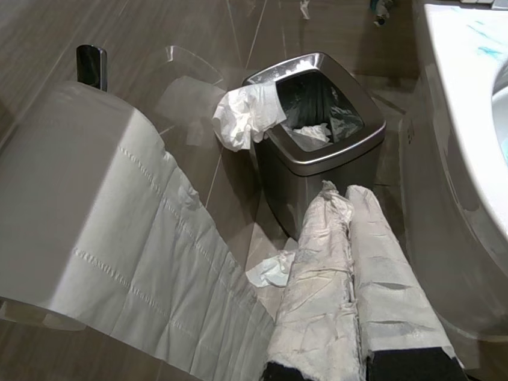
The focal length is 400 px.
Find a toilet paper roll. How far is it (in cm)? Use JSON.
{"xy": [58, 198], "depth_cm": 16.0}
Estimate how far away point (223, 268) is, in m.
0.327
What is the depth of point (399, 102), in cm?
104.1
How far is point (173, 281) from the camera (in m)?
0.241
